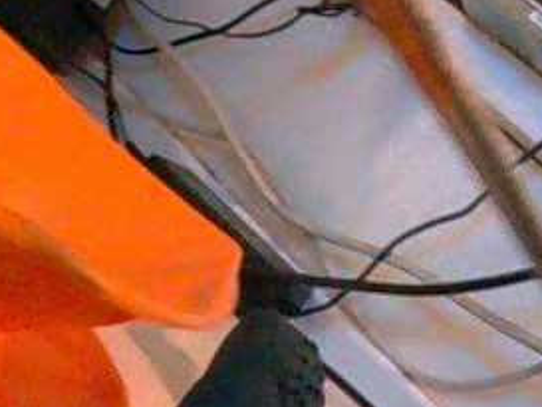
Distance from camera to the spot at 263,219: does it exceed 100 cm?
no
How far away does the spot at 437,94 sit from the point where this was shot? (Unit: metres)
0.078
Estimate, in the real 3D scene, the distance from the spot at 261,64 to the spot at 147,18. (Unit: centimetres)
11.1
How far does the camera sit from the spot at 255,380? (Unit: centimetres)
8.3
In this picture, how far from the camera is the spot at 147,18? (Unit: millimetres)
672
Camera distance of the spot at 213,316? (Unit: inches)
8.4
